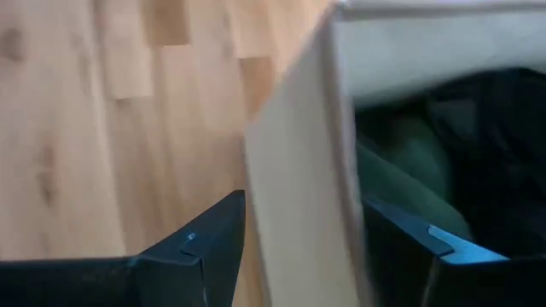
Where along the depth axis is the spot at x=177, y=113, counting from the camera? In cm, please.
26.2 centimetres.
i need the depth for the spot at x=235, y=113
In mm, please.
277 millimetres.
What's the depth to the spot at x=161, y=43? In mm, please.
264 millimetres.
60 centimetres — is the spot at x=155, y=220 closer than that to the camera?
Yes.
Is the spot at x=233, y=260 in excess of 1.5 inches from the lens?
Yes.
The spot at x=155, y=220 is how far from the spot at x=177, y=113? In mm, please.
100 millimetres.
